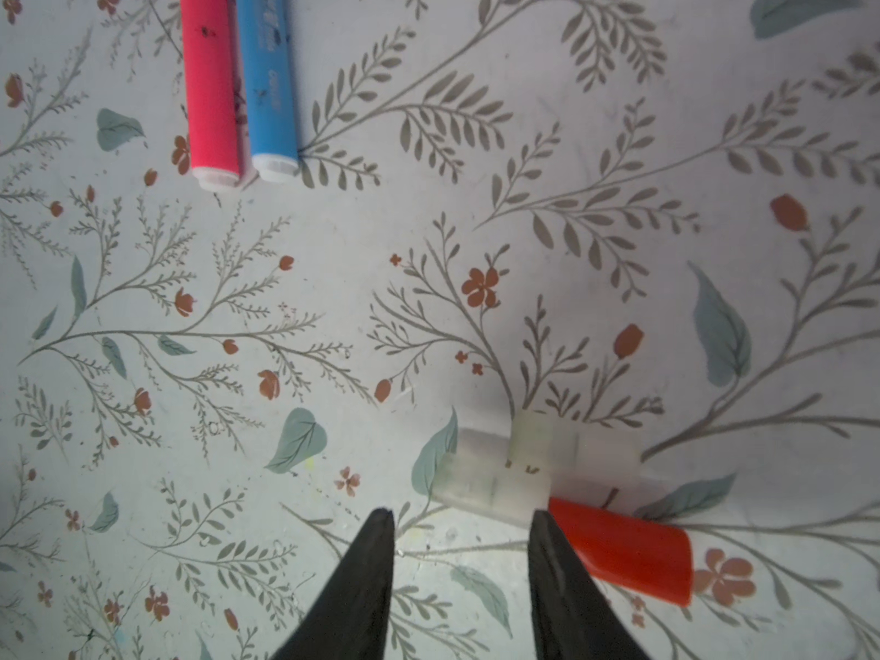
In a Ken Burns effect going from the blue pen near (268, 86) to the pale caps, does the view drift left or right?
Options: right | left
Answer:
right
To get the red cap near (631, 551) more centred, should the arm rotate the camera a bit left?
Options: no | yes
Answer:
no
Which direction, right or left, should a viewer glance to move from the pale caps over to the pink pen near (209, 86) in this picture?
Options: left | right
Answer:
left
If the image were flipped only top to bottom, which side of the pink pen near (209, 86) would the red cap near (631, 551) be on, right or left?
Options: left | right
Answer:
right
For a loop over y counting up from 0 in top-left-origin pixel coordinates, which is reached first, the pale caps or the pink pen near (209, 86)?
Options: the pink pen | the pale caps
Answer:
the pink pen
